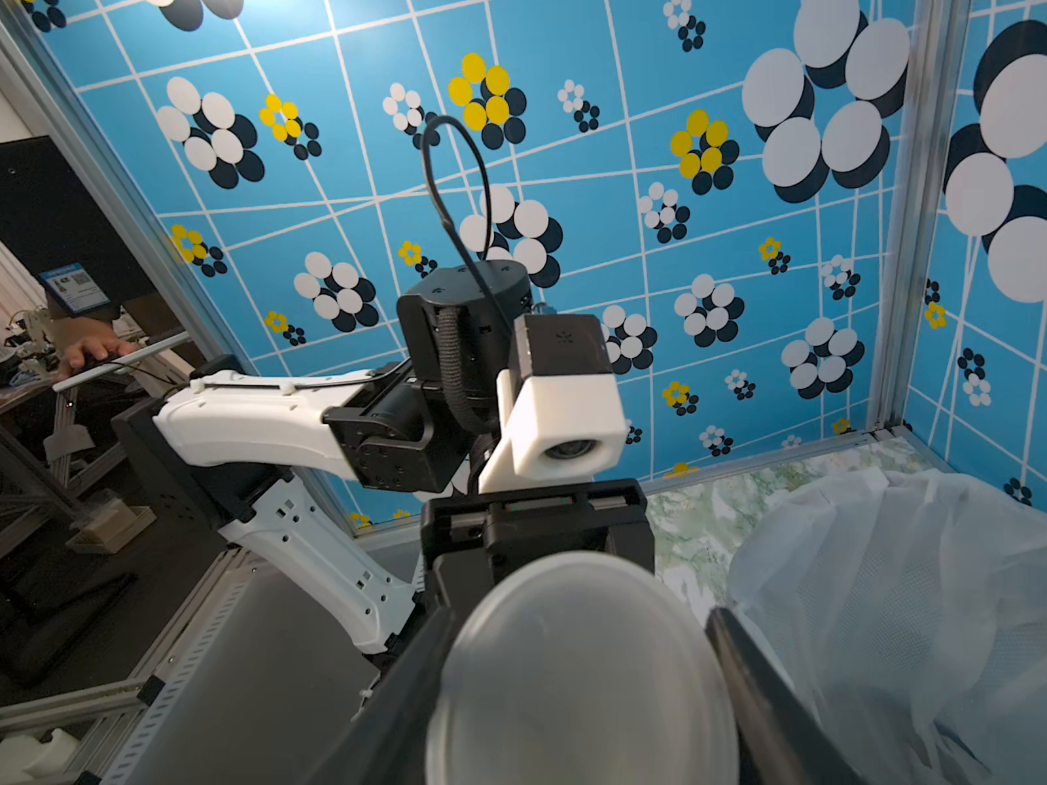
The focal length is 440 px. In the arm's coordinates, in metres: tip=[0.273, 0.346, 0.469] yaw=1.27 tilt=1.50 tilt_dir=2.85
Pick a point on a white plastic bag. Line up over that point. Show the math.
White plastic bag: pixel (964, 630)
Spot straight below the gripper: (571, 633)
Gap right in the image ≈ 0.263 m
Gap up in the image ≈ 0.148 m
Image right, in the arm's axes = (cos(yaw), sin(yaw)) = (cos(1.27), sin(1.27)) = (0.296, 0.955)
Image up, in the arm's axes = (-sin(yaw), cos(yaw)) = (-0.955, 0.296)
Move = gap right · image right + gap up · image up = 0.263 · (0.296, 0.955) + 0.148 · (-0.955, 0.296) = (-0.063, 0.295) m
Target = tip + move = (0.273, 0.346) + (-0.063, 0.295) = (0.210, 0.641) m
Distance to move = √((-0.063)² + 0.295²) = 0.302 m
Already lined up (within 0.02 m)? 0.302 ≥ 0.02, so no
